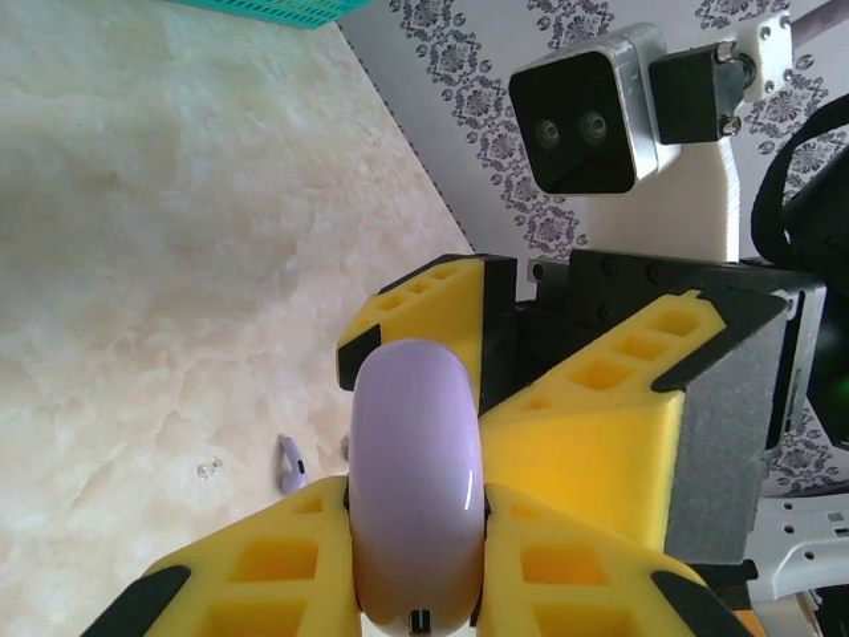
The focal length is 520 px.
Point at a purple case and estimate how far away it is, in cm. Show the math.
Pixel: (413, 491)
Endpoints: (347, 492), (484, 484)
Size in the image = √((484 - 347)² + (492 - 484)²) = 137 px
Real size ≈ 1.9 cm
Depth = focal length × real size / size in the image = 520 × 1.9 / 137 = 7.2 cm
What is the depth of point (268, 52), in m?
0.432
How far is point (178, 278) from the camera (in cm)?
27.3
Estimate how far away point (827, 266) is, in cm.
17.2
